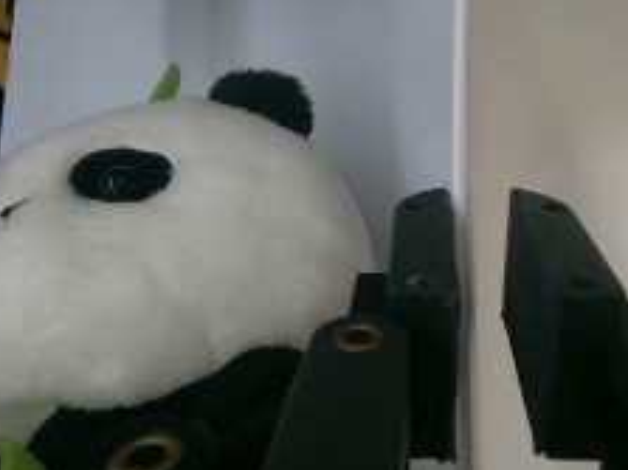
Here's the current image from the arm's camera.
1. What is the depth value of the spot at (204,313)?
Looks like 160 millimetres.
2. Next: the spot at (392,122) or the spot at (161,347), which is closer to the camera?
Should be the spot at (161,347).
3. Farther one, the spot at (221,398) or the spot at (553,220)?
Farther: the spot at (221,398)
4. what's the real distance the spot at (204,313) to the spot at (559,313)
I'd say 105 millimetres.
